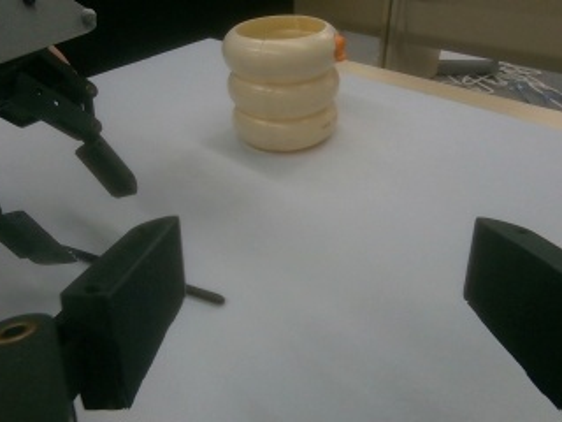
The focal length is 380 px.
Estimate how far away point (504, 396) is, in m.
0.182
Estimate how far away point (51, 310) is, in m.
0.230
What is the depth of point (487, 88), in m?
1.916
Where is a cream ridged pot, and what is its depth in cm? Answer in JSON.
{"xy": [283, 50], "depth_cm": 29.7}
